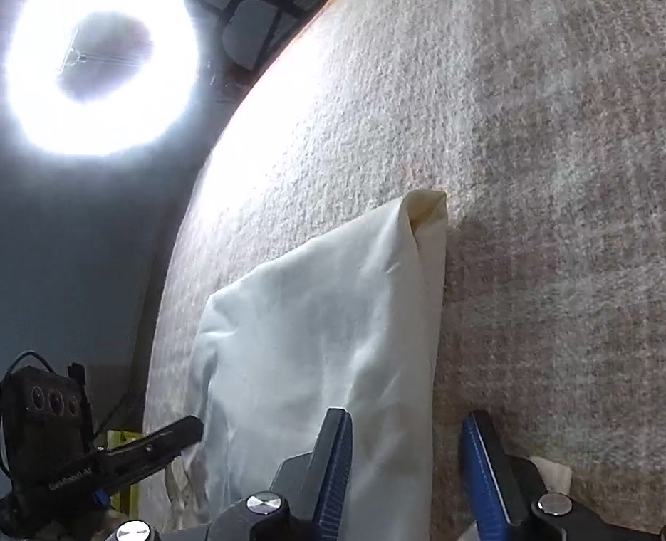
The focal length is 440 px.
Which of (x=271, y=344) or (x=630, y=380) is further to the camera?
(x=271, y=344)

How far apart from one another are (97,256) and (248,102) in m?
2.16

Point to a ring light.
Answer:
[99,54]

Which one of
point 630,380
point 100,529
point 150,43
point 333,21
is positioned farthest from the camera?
point 150,43

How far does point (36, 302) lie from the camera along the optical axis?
2.01m

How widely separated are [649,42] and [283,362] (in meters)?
0.18

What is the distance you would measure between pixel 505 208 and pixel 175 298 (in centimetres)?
48.9

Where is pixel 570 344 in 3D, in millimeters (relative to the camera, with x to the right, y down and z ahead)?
(59, 18, 98)

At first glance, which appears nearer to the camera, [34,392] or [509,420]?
[509,420]

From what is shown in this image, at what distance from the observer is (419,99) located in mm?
191

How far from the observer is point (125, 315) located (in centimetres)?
234.5

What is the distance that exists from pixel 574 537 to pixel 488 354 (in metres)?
0.07

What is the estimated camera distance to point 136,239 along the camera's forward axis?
2.43 m

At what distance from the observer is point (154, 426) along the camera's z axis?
506 millimetres

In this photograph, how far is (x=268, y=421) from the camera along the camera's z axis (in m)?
0.17

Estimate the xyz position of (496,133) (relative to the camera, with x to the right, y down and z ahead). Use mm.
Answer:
(56, -50, 143)

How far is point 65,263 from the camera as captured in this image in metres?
2.15

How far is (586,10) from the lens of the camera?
12.2 centimetres
